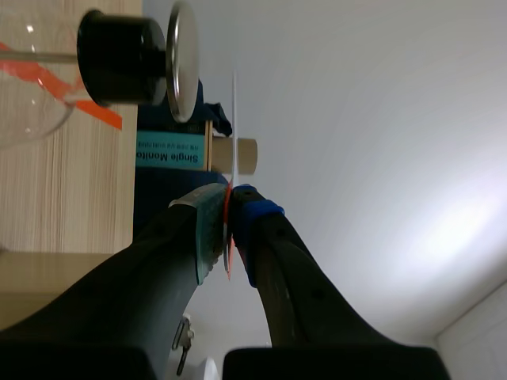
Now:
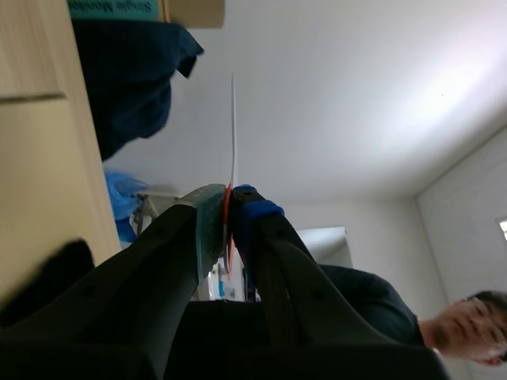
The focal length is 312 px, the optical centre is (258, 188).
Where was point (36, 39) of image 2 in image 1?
[109, 188]
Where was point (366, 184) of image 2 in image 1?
[380, 317]
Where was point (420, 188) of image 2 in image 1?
[439, 325]
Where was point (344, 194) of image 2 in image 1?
hidden
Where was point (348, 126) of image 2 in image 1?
[360, 256]
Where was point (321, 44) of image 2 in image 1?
[334, 183]
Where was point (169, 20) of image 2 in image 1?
[210, 169]
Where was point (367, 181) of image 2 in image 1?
[382, 314]
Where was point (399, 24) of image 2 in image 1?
[403, 171]
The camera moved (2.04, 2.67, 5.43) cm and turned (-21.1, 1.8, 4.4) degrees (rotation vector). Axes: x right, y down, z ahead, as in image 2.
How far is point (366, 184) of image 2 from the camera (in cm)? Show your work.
Same point in image 1: (380, 317)
Lens distortion: small
Corrected for the turn = (380, 317) rotated by (21.1, -1.8, -4.4) degrees = (365, 186)
Parallax in y = 186 - 184 = 2 px, too small to triangulate
Depth by eye ~ 217.8 cm
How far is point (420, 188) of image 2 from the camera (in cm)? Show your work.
Same point in image 1: (439, 325)
Lens distortion: small
Corrected for the turn = (439, 325) rotated by (21.1, -1.8, -4.4) degrees = (418, 189)
Parallax in x = 418 - 420 = -2 px, too small to triangulate
Depth by eye ~ 225.4 cm
